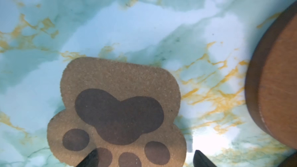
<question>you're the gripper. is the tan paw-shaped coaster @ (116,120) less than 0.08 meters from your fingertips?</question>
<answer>Yes.</answer>
